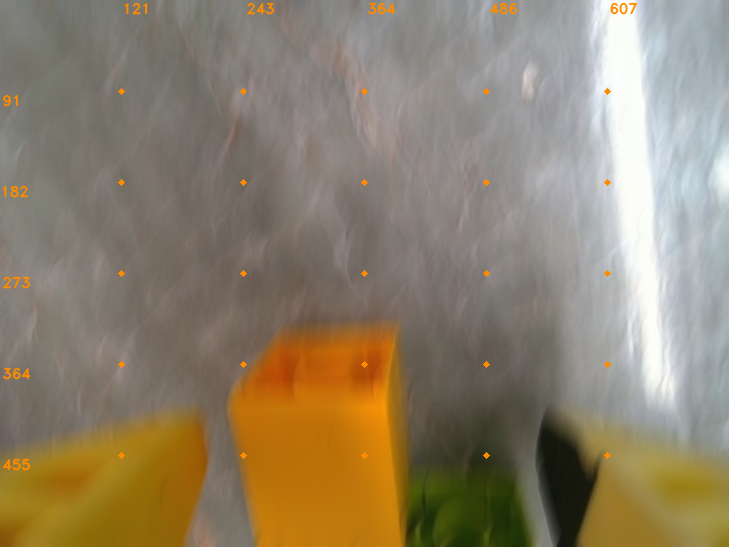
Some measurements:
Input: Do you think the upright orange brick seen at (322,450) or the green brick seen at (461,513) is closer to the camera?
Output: Of the upright orange brick seen at (322,450) and the green brick seen at (461,513), the camera is closer to the upright orange brick.
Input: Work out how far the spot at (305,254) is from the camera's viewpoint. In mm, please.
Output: The photo places the spot at (305,254) at a depth of 111 millimeters.
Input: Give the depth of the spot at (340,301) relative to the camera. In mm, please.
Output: From the lens, the spot at (340,301) is about 112 millimeters away.
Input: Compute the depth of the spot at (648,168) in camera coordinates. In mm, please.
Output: From where the picture was taken, the spot at (648,168) is about 94 millimeters away.
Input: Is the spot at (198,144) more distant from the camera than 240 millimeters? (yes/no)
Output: No
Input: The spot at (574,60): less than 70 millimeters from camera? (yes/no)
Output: No
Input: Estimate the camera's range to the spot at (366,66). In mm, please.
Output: The spot at (366,66) lies at roughly 98 millimeters from the camera.
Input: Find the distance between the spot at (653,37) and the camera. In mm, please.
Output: In camera coordinates, the spot at (653,37) has a depth of 88 millimeters.
